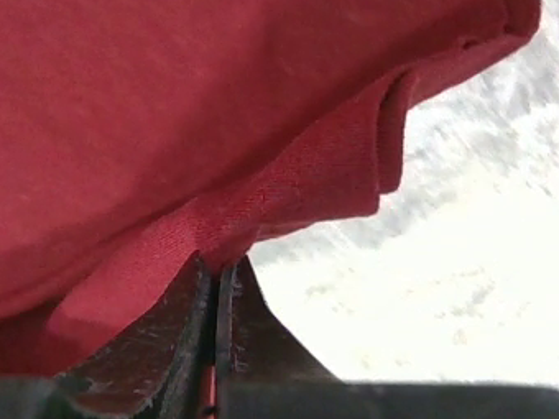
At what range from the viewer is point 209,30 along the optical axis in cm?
20.8

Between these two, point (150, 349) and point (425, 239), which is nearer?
point (150, 349)

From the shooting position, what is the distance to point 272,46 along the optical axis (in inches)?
8.10

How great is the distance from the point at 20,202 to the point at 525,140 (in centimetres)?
20.5

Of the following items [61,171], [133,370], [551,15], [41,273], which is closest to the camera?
[133,370]

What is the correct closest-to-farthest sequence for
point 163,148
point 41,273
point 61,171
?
point 163,148, point 61,171, point 41,273

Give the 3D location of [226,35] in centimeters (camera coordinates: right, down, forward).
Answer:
(-1.7, -5.7, 20.7)

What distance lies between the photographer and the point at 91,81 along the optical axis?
23.2 cm

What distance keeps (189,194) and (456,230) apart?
0.099 metres

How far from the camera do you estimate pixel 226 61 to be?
0.213 metres

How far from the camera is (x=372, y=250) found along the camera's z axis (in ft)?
0.795

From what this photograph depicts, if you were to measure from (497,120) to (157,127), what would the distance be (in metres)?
0.117

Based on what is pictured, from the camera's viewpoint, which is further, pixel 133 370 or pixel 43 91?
pixel 43 91

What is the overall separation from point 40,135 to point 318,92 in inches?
4.61

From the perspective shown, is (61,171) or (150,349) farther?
(61,171)

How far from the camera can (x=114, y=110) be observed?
237 mm

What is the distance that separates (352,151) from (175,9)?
0.279 ft

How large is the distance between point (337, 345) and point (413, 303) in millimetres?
42

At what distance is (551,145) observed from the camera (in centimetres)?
20.1

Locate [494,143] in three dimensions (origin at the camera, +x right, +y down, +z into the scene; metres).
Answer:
(0.067, -0.021, 0.206)

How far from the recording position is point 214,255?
138mm

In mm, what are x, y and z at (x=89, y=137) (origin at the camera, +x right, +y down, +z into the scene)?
(-74, -28, 247)

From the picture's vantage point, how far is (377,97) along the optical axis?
171mm
